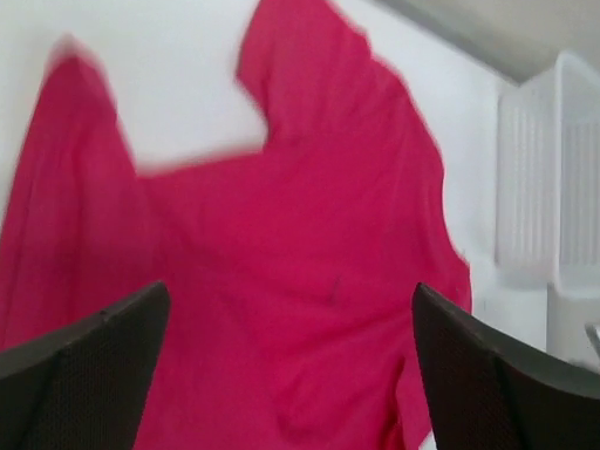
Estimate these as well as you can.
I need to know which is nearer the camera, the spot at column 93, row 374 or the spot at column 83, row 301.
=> The spot at column 93, row 374
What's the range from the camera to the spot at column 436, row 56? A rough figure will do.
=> Roughly 0.60 m
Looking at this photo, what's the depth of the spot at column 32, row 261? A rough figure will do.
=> Roughly 0.28 m
